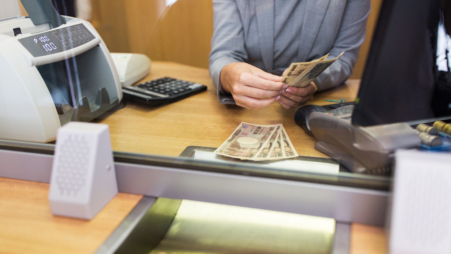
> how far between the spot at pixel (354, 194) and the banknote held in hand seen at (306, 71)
231 mm
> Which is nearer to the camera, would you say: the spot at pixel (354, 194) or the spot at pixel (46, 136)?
the spot at pixel (354, 194)
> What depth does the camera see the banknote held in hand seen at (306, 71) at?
603 mm
